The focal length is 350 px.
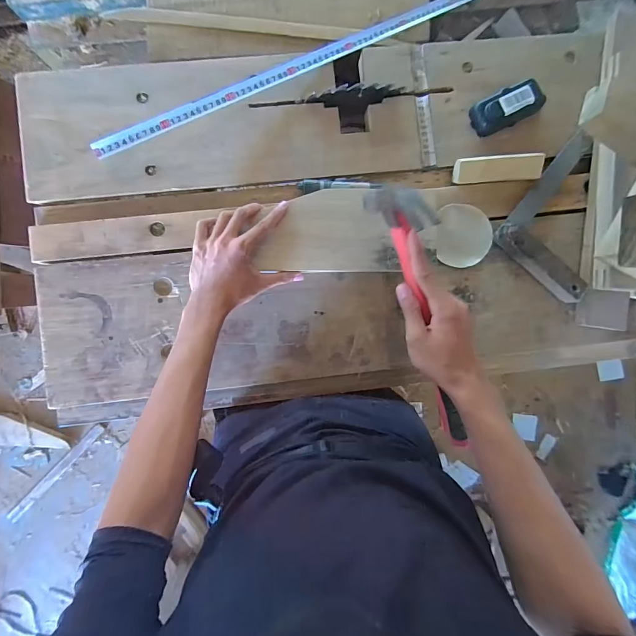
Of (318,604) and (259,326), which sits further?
(259,326)

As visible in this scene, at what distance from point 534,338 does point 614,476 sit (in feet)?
4.671

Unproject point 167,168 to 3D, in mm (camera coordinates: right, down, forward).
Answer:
(-223, -222, 491)

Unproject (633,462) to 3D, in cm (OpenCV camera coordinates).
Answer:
(126.3, 57.2, 153.2)

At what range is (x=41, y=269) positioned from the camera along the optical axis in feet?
1.576

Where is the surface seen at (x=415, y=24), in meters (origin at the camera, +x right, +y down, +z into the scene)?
(0.152, -0.465, 0.528)

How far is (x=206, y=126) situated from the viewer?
0.476 metres

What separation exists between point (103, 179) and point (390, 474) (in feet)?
1.769

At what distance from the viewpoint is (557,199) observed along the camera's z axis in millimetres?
537

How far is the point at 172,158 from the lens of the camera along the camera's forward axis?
0.486m

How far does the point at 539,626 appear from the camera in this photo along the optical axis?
1.177 feet

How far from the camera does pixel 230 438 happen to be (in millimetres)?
483

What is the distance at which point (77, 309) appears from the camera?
48.7 centimetres

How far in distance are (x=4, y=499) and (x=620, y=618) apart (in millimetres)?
1829

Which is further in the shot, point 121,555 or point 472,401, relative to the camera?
point 472,401

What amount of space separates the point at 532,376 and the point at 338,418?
1.306 metres

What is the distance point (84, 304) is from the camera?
19.17 inches

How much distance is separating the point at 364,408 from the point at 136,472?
0.918ft

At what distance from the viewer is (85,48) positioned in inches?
23.89

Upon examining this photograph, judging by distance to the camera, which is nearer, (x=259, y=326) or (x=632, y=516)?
(x=259, y=326)

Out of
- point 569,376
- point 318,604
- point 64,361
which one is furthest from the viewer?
point 569,376

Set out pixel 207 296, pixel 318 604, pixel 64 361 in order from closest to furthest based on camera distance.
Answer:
pixel 318 604, pixel 207 296, pixel 64 361

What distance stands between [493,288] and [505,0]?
1.916 feet
